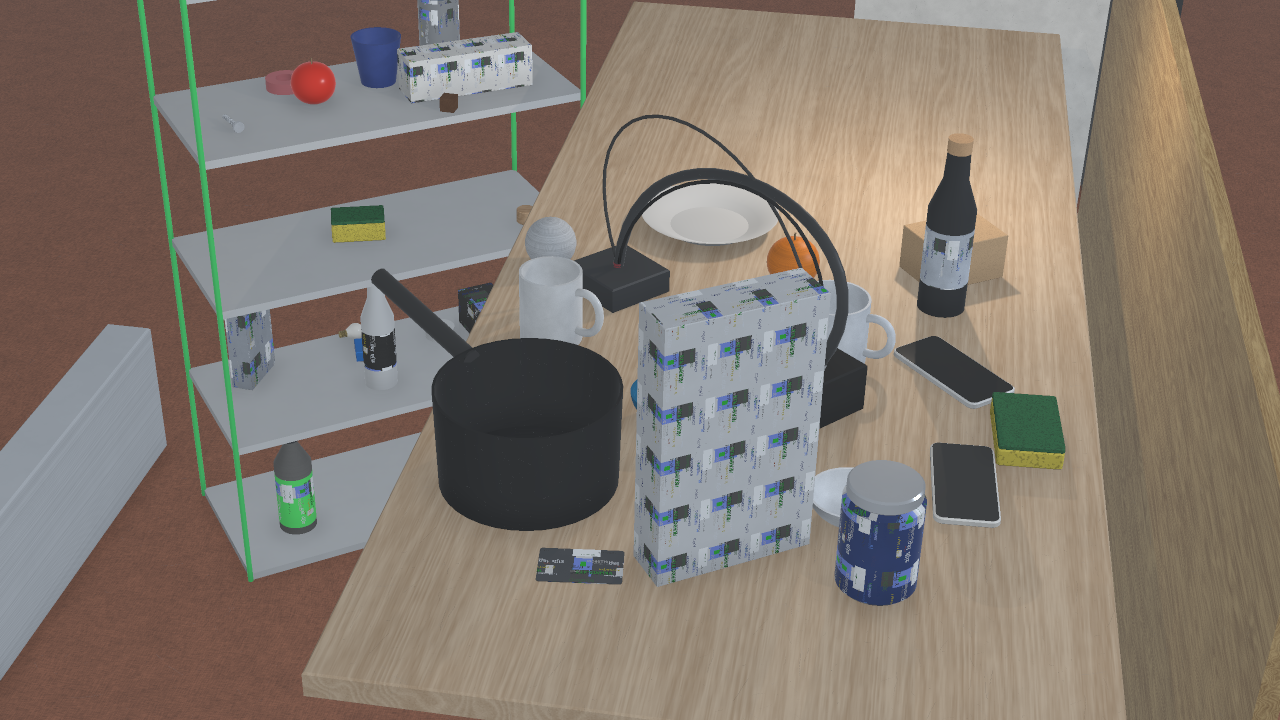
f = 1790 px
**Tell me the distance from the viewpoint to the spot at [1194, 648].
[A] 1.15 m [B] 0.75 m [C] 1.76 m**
C

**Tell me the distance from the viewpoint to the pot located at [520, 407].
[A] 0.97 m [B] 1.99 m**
B

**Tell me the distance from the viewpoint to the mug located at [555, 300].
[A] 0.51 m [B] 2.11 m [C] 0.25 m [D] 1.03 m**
B

